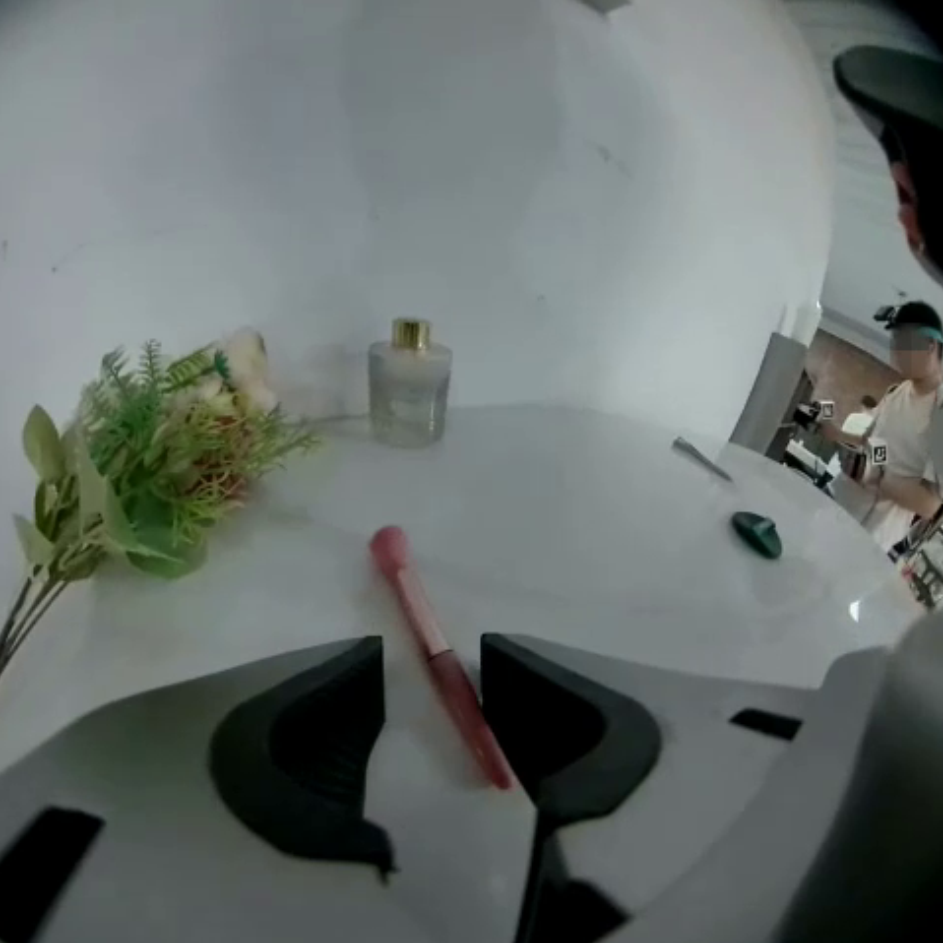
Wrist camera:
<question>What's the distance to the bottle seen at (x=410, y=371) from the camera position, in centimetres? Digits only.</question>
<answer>20.7</answer>
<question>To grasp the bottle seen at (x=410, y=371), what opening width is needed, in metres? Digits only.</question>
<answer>0.059</answer>
